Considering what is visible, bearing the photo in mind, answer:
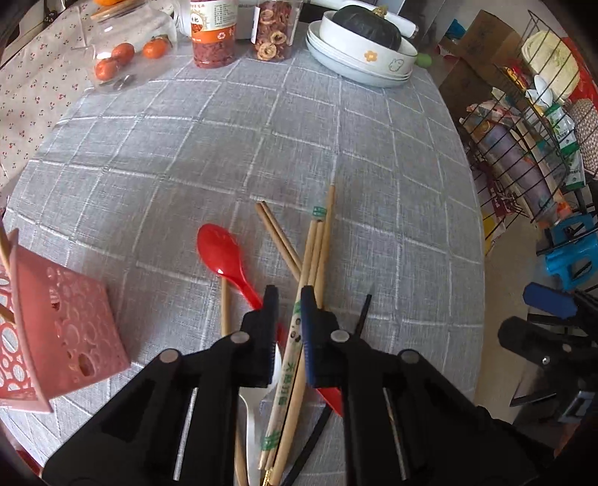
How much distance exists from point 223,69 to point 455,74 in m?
1.10

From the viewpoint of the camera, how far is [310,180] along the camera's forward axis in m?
0.19

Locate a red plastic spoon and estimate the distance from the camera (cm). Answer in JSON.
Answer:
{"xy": [221, 254], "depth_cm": 14.7}

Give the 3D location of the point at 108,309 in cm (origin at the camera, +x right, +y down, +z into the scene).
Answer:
(-12.9, 5.3, 12.1)

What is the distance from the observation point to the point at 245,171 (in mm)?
182

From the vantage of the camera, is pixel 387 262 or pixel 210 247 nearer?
pixel 210 247

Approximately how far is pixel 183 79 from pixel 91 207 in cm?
18.4

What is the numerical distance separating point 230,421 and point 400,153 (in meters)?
0.27

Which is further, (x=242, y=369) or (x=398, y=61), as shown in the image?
(x=398, y=61)

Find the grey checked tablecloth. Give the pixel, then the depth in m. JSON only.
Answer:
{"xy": [261, 131], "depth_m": 0.198}

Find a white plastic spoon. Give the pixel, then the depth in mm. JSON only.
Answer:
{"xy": [252, 428], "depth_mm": 108}

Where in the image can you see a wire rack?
(530, 149)

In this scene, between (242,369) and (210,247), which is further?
(210,247)

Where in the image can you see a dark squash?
(366,25)

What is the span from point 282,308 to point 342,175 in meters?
0.12

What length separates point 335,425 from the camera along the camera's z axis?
0.12 m

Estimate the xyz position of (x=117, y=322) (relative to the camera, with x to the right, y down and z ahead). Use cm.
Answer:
(-12.4, 6.3, 12.4)

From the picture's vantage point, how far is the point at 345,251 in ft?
0.57

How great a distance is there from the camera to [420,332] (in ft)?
0.53

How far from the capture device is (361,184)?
19.8cm

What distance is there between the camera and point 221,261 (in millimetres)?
147

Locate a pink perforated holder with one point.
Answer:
[71, 325]

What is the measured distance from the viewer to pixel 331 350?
0.247ft
